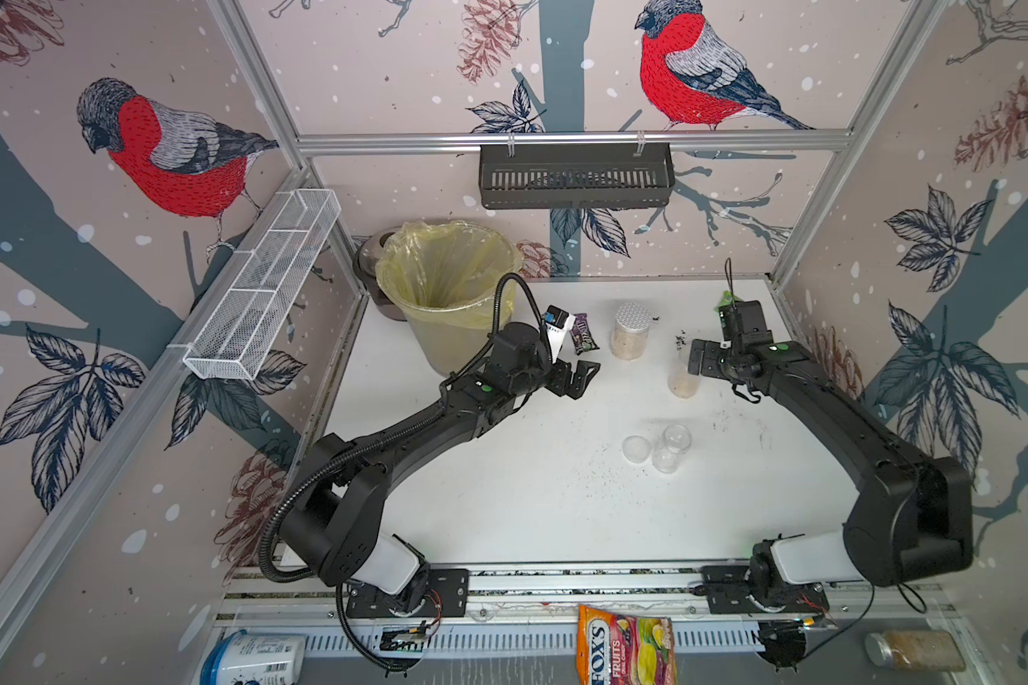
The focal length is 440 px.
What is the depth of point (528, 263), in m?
1.243
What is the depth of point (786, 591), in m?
0.684
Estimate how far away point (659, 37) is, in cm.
83.2
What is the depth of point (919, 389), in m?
0.770
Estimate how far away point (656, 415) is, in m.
0.974
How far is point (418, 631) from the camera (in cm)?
72.4
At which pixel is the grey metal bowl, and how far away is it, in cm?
(365, 260), 105.3 cm
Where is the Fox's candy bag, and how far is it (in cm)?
(613, 652), 66.9 cm
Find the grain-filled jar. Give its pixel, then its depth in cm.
(919, 651), 65.6 cm
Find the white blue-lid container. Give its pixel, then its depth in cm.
(242, 660), 63.8 cm
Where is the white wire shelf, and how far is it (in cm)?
(296, 223), 92.1 cm
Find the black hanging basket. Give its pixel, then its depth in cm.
(529, 179), 108.4 cm
